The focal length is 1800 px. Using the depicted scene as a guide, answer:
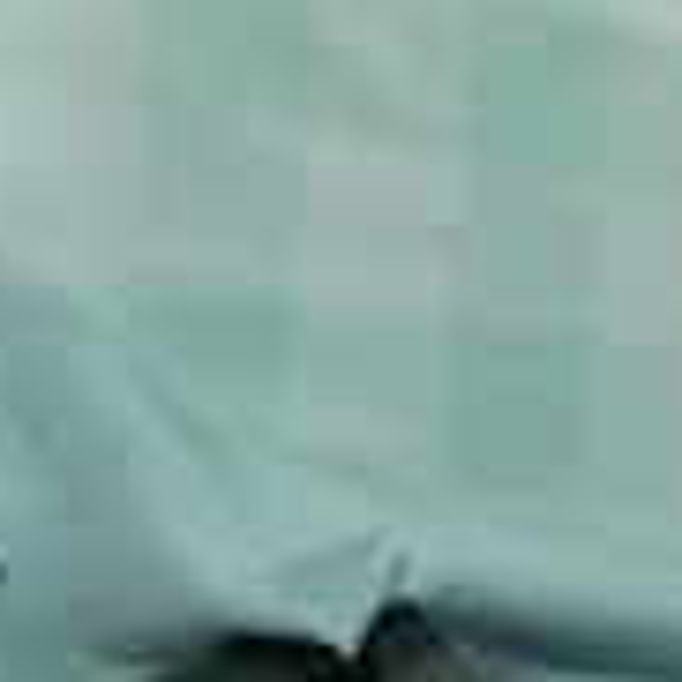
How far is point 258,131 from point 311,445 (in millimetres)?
68

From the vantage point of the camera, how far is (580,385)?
1.331 feet

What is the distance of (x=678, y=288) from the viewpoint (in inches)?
16.40

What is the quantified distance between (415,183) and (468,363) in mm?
41

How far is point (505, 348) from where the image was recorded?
0.400m

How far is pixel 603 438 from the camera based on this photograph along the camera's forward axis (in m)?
0.407

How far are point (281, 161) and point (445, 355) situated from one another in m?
0.056

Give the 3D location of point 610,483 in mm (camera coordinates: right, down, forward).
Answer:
(61, 32, 407)

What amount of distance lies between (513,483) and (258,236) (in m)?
0.079

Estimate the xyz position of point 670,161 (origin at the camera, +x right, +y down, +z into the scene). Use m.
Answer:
(0.077, -0.042, 0.419)

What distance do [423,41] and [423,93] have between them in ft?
0.039

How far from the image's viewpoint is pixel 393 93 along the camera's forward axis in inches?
15.55

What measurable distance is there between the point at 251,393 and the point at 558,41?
11.0 cm

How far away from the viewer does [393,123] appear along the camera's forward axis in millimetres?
394

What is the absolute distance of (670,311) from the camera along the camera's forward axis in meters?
0.416

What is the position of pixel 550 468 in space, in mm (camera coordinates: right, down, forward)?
(47, 29, 402)

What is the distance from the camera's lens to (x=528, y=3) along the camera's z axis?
1.341 feet

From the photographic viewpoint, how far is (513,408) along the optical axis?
399 millimetres
